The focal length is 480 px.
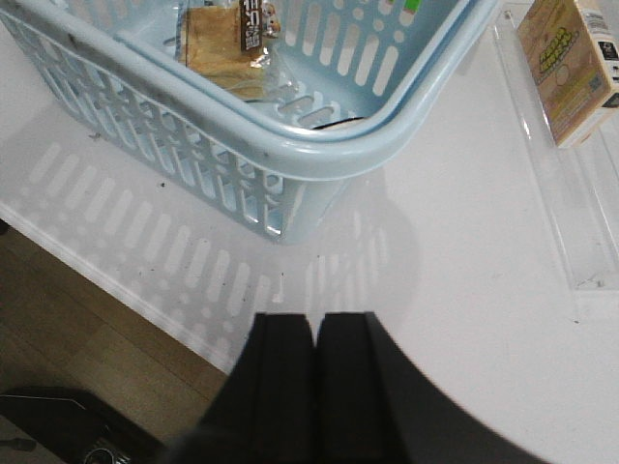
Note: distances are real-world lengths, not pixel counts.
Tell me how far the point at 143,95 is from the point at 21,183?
219 mm

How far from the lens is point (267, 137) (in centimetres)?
20.8

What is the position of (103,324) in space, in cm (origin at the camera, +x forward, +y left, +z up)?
(111.8, 47.4, -24.1)

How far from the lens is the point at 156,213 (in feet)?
1.274

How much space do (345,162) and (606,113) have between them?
321 millimetres

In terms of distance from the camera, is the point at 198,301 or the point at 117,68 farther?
the point at 198,301

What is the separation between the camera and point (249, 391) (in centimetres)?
8.5

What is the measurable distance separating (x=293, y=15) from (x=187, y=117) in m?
0.243

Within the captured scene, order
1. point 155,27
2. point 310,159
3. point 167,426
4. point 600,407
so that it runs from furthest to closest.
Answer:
point 167,426
point 155,27
point 600,407
point 310,159

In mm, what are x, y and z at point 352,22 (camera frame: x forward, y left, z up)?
(392, -38, 162)

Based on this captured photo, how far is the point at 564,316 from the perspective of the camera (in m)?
0.390

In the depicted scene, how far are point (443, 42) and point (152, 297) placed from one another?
0.264 metres

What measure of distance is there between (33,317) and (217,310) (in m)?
0.947

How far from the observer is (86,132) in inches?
16.26

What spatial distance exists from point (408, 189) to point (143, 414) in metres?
0.883

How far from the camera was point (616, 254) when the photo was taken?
423mm

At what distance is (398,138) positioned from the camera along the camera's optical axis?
22.2cm

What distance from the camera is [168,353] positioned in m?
1.107

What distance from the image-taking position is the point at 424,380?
0.085 meters

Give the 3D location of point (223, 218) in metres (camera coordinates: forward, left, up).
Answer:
(0.392, 0.068, 0.001)

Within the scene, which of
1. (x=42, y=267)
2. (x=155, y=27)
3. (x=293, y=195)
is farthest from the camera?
(x=42, y=267)

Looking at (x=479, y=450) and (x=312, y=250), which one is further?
(x=312, y=250)

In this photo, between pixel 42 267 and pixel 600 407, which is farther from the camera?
pixel 42 267
